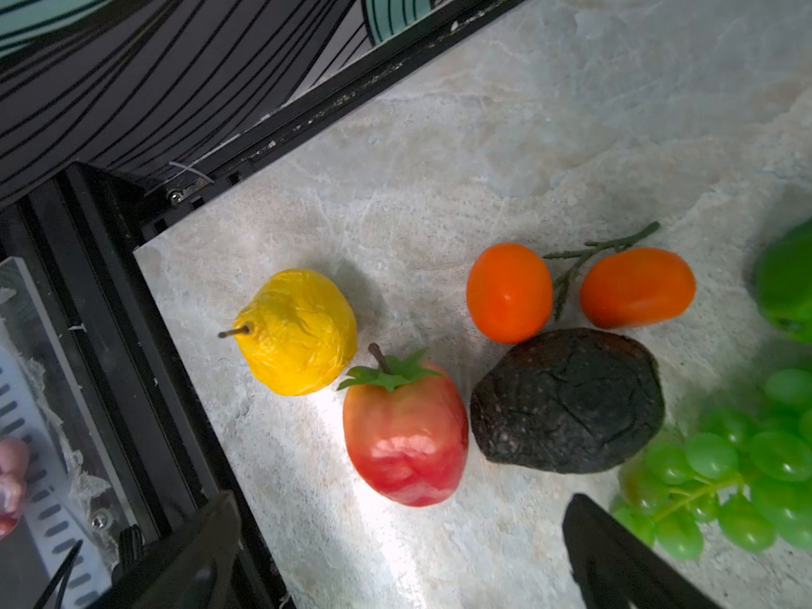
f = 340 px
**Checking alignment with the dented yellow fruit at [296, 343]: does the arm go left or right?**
Looks like left.

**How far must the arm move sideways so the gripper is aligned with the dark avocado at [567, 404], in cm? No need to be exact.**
From here, 7 centimetres to the right.

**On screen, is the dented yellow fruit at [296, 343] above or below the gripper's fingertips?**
The dented yellow fruit at [296, 343] appears above the gripper's fingertips in the image.

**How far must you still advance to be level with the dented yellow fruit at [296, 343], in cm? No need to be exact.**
Estimated 6 centimetres.

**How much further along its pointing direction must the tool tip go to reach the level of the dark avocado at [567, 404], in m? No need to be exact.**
About 0.04 metres along the axis.

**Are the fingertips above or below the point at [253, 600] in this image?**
The fingertips appear above the point at [253, 600] in the image.

